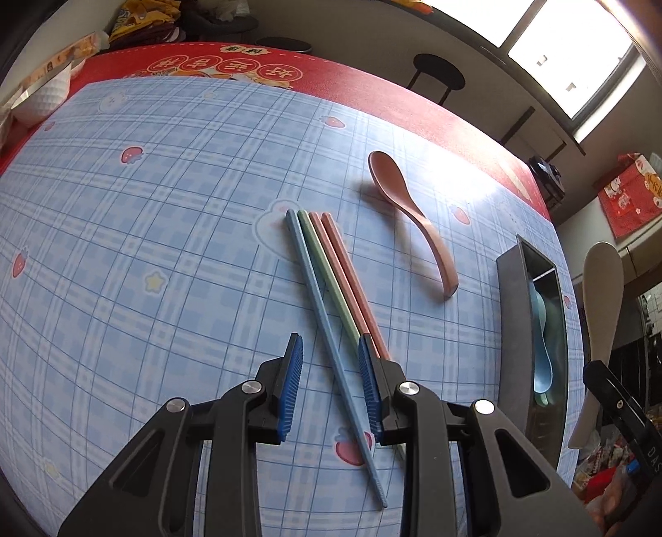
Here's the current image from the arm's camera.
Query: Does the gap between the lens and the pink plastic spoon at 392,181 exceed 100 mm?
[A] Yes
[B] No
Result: [A] Yes
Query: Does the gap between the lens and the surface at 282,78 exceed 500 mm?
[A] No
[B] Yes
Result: [A] No
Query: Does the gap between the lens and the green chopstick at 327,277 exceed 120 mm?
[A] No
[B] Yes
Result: [B] Yes
